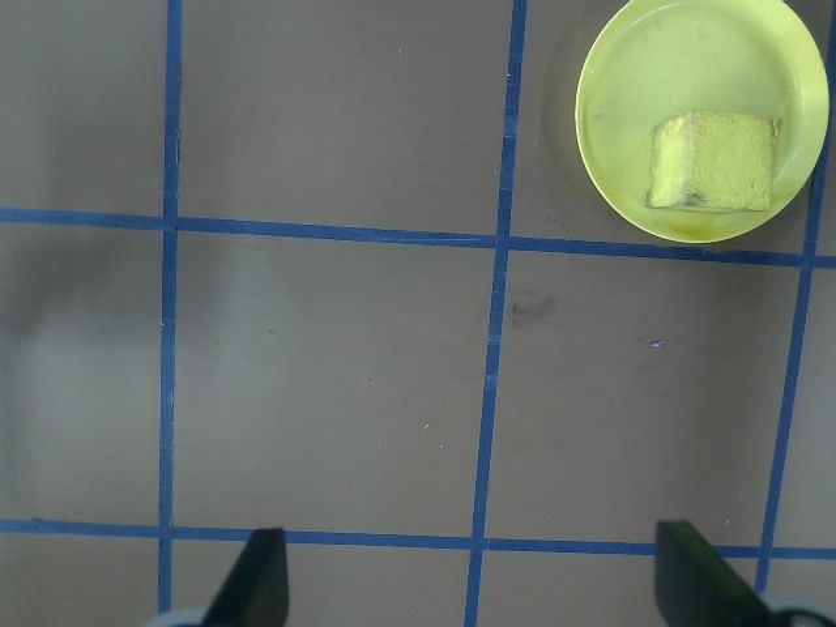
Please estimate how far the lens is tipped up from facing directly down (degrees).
8°
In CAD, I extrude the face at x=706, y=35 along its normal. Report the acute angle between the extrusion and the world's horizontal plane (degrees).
89°
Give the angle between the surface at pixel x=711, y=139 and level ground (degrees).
5°
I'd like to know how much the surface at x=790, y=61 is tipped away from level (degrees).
38°
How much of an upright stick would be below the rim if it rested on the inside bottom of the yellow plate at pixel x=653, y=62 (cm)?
1.6 centimetres
